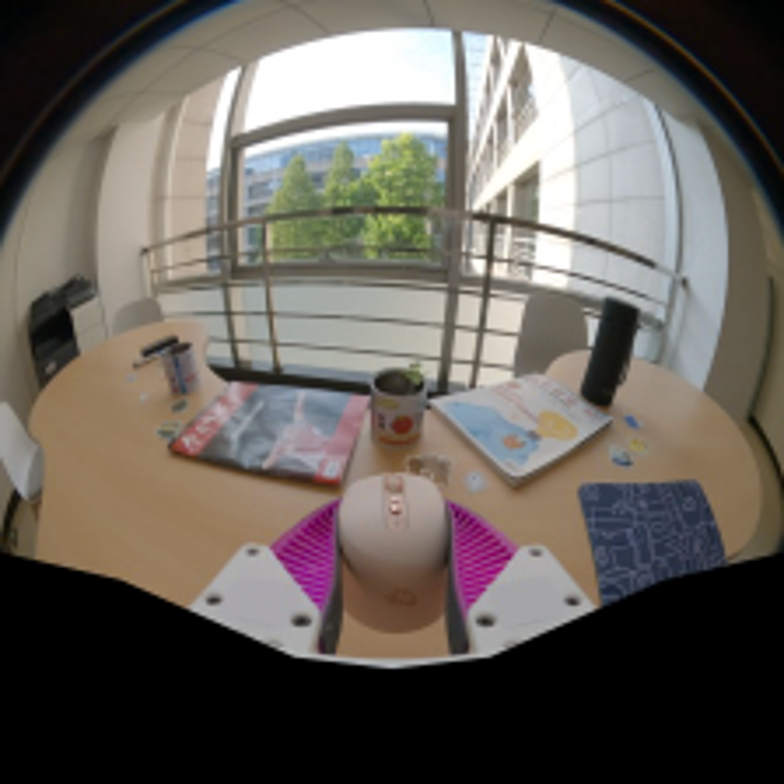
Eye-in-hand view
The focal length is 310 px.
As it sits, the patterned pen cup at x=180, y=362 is 81 mm tall.
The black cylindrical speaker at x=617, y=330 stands 194 mm high.
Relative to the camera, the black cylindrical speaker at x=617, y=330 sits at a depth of 448 mm.
